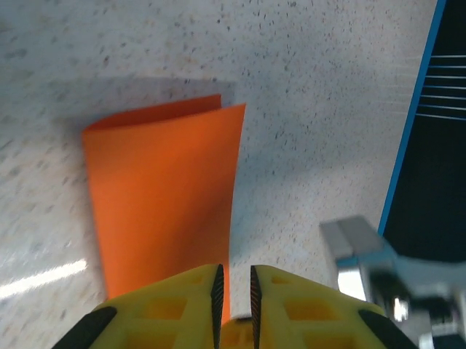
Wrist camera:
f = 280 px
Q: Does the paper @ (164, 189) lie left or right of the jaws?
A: Left
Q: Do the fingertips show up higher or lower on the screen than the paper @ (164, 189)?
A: Lower
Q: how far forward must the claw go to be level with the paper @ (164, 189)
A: 0.071 metres
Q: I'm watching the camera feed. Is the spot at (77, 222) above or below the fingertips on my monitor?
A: Above
